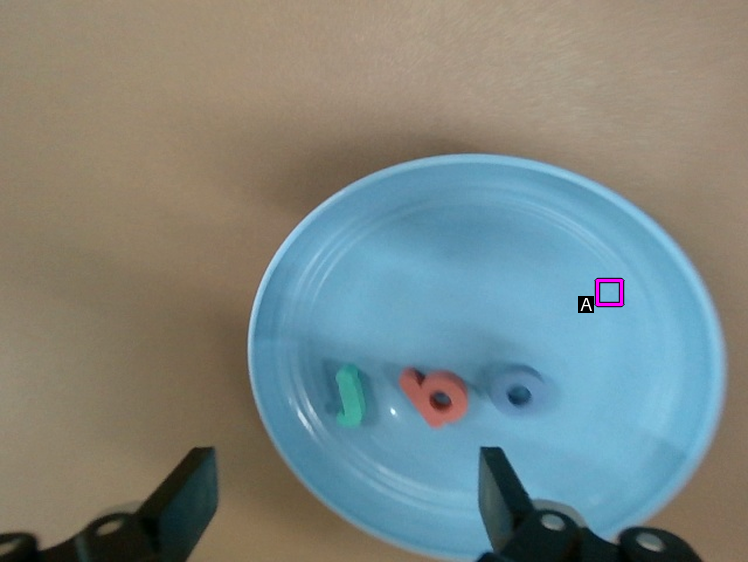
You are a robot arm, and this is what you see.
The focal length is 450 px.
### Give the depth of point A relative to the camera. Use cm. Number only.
18.7

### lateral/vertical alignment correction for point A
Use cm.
10.7 to the right; 5.7 up

